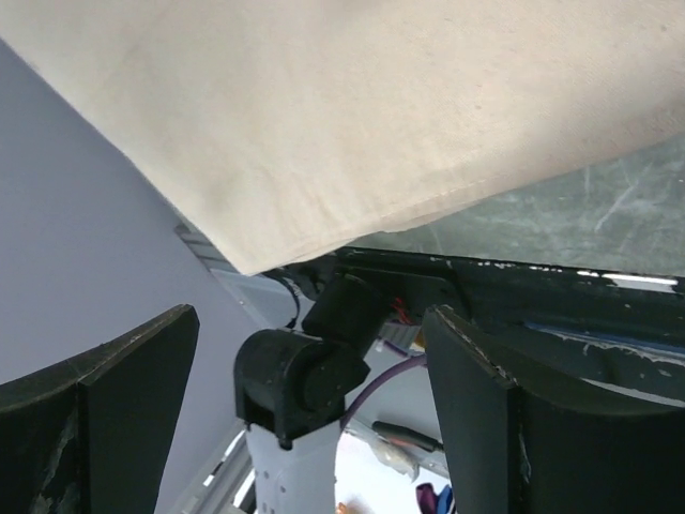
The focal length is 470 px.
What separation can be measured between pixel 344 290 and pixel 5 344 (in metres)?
0.361

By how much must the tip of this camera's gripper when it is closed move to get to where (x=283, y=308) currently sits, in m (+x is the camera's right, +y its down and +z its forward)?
(-0.067, 0.049, 0.453)

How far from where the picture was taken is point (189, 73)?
212 millimetres

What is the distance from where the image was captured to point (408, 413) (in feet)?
2.130

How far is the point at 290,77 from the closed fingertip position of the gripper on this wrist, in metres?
0.093

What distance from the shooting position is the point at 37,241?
0.481 meters

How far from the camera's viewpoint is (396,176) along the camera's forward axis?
0.544 feet

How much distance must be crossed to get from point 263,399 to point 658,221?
0.271 m

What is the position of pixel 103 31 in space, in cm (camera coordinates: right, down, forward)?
(-11.6, -10.9, 21.9)

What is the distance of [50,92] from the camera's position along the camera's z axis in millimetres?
476

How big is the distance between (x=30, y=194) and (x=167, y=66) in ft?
1.158

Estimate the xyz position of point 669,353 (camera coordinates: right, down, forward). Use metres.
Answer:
(0.201, 0.060, 0.289)

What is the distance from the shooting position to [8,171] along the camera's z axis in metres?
0.454

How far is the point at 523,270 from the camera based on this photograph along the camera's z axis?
306mm

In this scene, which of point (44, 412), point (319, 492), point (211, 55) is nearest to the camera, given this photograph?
point (44, 412)

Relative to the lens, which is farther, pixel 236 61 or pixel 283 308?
pixel 283 308

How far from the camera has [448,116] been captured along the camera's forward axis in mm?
141

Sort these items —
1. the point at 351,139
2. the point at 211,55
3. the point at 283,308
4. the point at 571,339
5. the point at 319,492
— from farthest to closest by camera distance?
the point at 283,308, the point at 319,492, the point at 571,339, the point at 211,55, the point at 351,139

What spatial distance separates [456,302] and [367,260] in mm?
83

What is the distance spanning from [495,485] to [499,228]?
0.224 m

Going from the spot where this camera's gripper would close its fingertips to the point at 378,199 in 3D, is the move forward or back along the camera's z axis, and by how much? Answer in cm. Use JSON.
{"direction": "forward", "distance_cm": 2.8}

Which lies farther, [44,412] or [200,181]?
[200,181]

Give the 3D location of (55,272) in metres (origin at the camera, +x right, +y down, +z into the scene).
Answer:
(-0.315, 0.017, 0.495)

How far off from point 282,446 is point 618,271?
251mm

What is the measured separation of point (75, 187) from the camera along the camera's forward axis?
50.3 centimetres

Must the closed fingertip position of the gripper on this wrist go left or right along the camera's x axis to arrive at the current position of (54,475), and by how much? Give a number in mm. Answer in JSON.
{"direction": "left", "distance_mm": 35}
